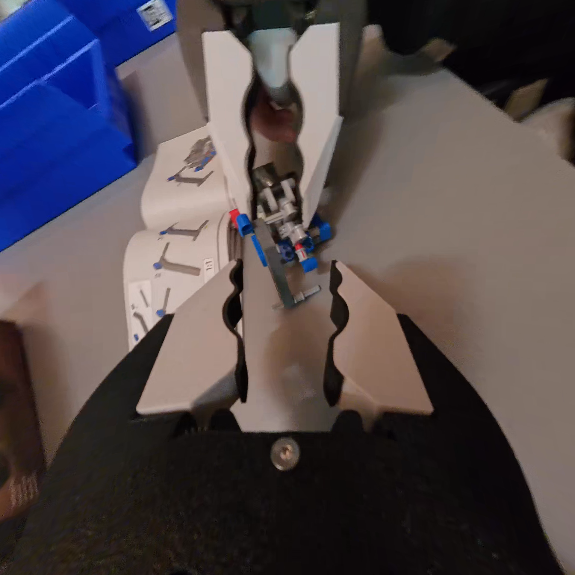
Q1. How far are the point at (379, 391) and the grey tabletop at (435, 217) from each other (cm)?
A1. 15.8 centimeters

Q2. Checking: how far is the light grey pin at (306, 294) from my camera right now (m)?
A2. 0.180 meters

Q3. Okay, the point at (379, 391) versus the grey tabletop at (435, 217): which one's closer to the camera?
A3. The point at (379, 391)

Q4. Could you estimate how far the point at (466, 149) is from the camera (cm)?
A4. 18.4 centimeters

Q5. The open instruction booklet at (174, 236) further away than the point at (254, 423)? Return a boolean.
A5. True

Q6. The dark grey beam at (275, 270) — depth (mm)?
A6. 155 millimeters

